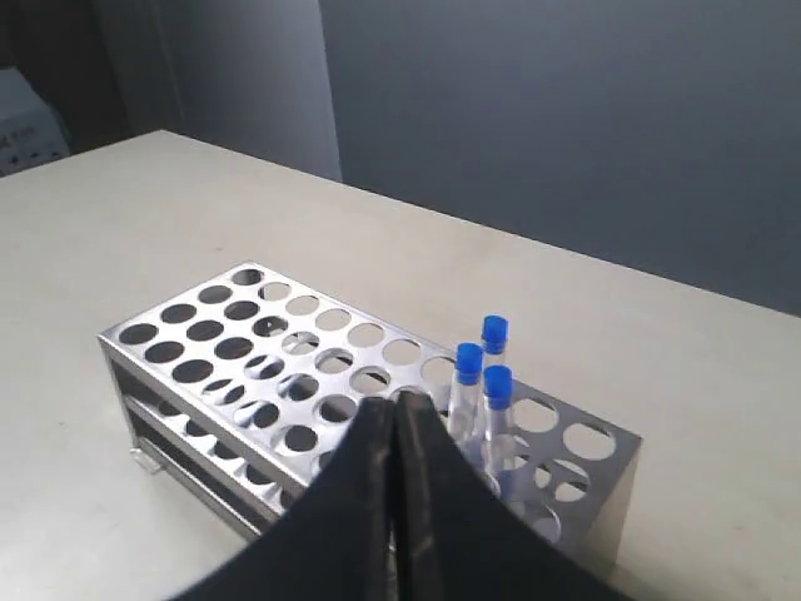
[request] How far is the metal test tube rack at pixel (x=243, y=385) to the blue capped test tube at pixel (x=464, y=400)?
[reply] ~11.5 cm
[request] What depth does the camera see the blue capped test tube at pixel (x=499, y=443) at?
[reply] ~26.3 cm
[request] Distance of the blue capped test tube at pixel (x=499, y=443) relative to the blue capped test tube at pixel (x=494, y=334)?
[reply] ~4.8 cm
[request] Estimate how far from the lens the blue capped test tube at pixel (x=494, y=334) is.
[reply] ~28.2 cm
